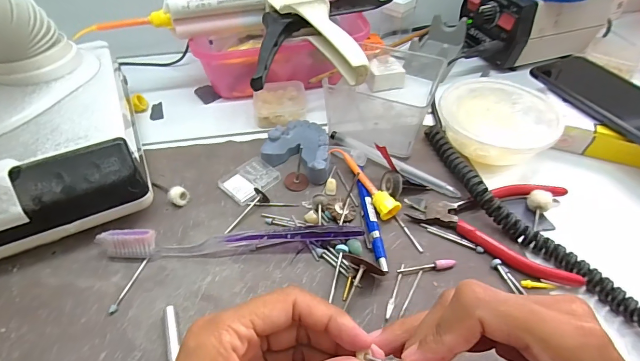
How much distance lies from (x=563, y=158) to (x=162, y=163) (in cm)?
38.0

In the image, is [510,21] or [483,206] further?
[510,21]

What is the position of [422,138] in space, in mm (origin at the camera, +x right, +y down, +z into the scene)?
(103, -42, 363)

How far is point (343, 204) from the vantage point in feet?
0.964

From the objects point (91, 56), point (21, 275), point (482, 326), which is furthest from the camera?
point (91, 56)

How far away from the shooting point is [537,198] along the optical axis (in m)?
0.292

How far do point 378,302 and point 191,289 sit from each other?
0.130m

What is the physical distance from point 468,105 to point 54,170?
0.360 metres

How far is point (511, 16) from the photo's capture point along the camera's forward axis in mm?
402

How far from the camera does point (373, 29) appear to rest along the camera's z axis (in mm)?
487

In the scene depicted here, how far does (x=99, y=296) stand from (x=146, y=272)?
0.032 m

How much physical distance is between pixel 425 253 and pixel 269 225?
0.123m

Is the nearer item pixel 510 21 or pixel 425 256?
pixel 425 256

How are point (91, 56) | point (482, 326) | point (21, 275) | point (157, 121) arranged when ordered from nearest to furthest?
point (482, 326) < point (21, 275) < point (91, 56) < point (157, 121)

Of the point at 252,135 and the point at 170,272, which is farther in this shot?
the point at 252,135

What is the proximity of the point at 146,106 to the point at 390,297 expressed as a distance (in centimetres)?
32.7

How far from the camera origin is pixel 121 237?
0.262 metres

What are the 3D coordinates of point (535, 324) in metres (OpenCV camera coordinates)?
(0.083, 0.056, 0.141)

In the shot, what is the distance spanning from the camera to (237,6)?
1.190ft

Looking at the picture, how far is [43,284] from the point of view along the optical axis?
258 millimetres

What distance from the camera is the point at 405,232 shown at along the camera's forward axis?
285 millimetres

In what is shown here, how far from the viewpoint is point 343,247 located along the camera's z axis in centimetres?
26.8

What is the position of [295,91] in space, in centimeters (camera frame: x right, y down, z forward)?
(-2.7, -9.7, 39.8)
